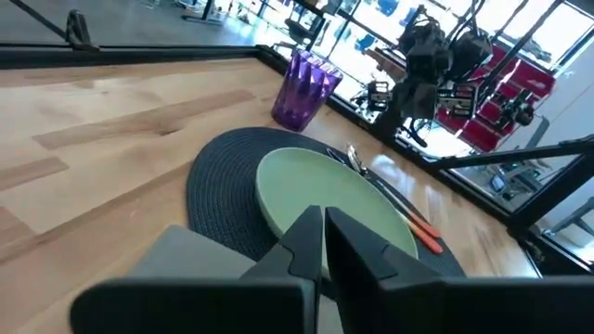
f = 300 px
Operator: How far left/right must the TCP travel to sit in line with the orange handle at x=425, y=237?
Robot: Right 6.8 in.
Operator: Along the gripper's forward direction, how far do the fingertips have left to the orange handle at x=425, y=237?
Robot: 11.0 in.
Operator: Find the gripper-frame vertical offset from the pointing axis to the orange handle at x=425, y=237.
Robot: Down 7.3 in.
